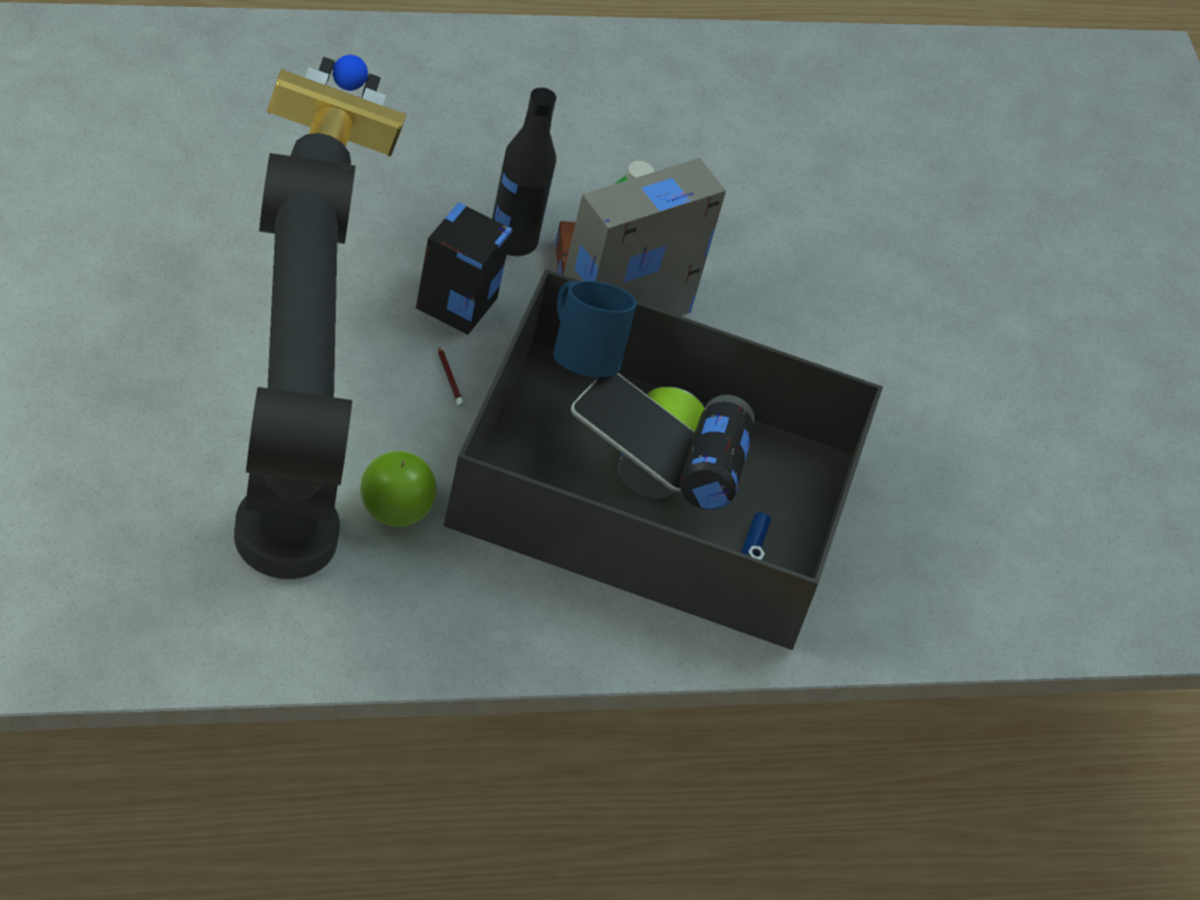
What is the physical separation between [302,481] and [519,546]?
348 mm

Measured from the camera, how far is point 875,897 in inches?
139.85

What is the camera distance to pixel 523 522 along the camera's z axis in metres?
2.917

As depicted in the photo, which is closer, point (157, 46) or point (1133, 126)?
point (157, 46)

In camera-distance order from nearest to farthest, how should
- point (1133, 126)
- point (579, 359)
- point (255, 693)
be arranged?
point (255, 693), point (579, 359), point (1133, 126)

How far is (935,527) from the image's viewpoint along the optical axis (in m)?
3.081

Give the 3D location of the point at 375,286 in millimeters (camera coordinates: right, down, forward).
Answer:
(-260, -190, 3170)

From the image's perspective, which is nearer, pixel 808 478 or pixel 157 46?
pixel 808 478

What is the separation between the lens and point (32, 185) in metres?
3.179

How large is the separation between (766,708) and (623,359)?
76.9 centimetres

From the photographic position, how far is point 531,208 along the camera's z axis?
3.180m

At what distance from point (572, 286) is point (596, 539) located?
28.9cm

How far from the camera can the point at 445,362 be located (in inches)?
122.20

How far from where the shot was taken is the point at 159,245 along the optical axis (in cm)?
315.3

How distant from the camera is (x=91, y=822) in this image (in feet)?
11.238

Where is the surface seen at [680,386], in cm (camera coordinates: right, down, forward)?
(9.2, -7.3, 313.1)

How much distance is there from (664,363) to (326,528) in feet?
1.517
